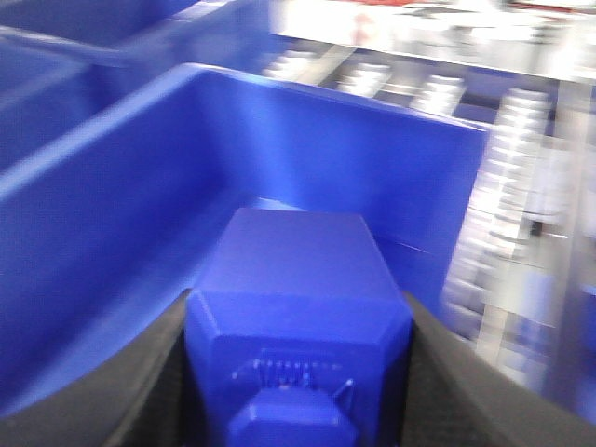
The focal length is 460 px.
1. In this image, which is closer: point <113, 256> or the block near <298, 318>? Use a full sentence.
Between point <113, 256> and the block near <298, 318>, the one that comes first in depth is the block near <298, 318>.
2. How far back from the lens is point <364, 76> (m)? No need to be exact. Use a full sentence.
From the viewpoint of this photo, point <364, 76> is 0.94 meters away.
3. How far is point <92, 254> beyond point <372, 258> as seen from the camera (m)? No need to be exact. Use a full sentence.
Measured from the camera, point <92, 254> sits behind point <372, 258> by 0.34 meters.
4. Along the viewing direction, how far away is point <252, 100> (m)? No need to be exact. Tell me briefly.
The distance between the lens and point <252, 100> is 0.53 meters.
5. From where the camera sits, does point <161, 261> lie nearer than point <232, 237>?
no
6. Tell me how far it is between the block near <298, 318> and point <364, 76>. Measure in m. No need to be exact. Tell me briefly.
Straight-line distance, the block near <298, 318> to point <364, 76>: 0.90 meters.
